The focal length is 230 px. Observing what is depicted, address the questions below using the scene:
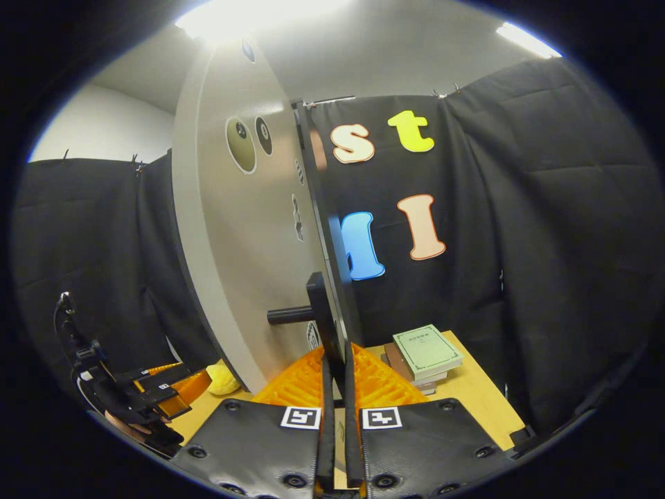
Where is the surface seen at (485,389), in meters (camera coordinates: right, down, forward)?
(0.484, 0.504, 0.441)

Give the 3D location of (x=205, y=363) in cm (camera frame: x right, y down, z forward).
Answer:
(-53.7, 53.2, 69.7)

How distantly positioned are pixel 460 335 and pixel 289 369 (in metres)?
1.084

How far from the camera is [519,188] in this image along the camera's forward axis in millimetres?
611

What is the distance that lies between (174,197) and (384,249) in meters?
0.872

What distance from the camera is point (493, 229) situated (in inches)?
30.47

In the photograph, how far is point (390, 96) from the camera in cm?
88.4

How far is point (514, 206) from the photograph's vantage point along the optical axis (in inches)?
25.81

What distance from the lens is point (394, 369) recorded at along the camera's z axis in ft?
2.055

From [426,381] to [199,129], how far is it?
799mm

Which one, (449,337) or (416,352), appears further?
(449,337)

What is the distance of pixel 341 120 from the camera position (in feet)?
2.863

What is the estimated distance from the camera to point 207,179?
0.275 ft

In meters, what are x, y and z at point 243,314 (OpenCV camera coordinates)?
(-0.042, 0.035, 0.095)

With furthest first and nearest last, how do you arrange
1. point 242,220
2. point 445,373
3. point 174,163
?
point 445,373
point 242,220
point 174,163

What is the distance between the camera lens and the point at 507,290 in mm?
725

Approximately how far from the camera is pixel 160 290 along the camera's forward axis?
0.669 m

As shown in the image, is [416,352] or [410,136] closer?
[416,352]

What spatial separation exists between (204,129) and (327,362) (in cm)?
15.3

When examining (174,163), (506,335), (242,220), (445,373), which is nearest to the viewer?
(174,163)

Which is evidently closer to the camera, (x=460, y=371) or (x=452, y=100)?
(x=460, y=371)

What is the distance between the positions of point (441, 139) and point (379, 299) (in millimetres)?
925

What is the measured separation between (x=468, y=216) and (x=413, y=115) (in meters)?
0.644
